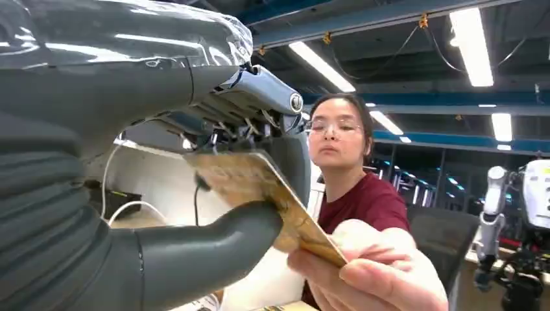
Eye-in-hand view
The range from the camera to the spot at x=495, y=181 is 168.0cm.
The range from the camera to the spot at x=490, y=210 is 171.9cm.
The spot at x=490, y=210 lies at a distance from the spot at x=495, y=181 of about 18.6cm.
